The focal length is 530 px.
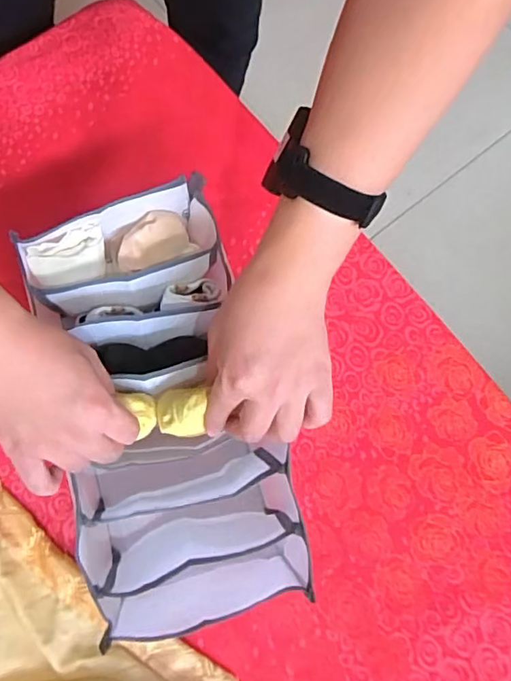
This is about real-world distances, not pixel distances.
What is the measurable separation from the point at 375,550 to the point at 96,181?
485 millimetres

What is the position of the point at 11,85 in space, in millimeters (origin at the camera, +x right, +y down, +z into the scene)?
(-286, -300, 566)

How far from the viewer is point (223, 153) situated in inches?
23.07

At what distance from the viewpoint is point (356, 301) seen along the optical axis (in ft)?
1.94

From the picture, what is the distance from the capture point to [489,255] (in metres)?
1.32

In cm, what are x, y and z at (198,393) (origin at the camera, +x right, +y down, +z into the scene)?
(-4.9, 4.2, 44.3)

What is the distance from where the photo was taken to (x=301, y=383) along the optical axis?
400 millimetres

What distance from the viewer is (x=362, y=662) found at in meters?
0.56

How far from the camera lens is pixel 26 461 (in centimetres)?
37.7

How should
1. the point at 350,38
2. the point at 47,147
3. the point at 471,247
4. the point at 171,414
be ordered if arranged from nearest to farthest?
the point at 350,38 → the point at 171,414 → the point at 47,147 → the point at 471,247

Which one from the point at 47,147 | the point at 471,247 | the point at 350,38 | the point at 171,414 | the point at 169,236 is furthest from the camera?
the point at 471,247

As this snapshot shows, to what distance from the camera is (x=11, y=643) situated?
1.618 feet

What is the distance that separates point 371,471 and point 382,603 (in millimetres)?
122

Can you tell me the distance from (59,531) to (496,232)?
3.878ft

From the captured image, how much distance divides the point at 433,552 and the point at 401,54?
0.47m

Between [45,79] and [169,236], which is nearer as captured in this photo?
[169,236]

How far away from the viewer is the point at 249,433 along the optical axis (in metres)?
0.41

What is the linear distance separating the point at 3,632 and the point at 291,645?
27.1 cm

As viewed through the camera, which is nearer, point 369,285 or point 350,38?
point 350,38

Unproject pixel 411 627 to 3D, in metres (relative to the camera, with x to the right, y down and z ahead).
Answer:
(0.144, 0.271, 0.566)

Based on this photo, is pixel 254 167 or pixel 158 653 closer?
pixel 158 653

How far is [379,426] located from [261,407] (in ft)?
0.72

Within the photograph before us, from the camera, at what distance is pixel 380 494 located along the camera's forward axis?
572mm
